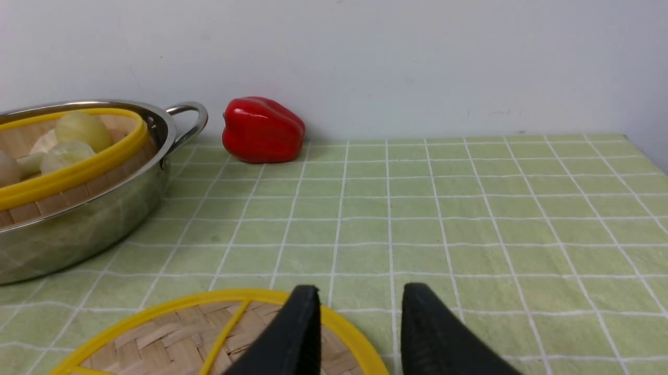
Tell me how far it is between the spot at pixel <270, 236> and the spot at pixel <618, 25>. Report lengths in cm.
43.3 cm.
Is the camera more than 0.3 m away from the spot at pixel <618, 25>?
Yes.
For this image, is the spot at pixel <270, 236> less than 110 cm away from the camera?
Yes.
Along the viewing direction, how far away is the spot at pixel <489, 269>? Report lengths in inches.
15.1 in.
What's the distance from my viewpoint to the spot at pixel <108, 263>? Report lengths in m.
0.418 m.
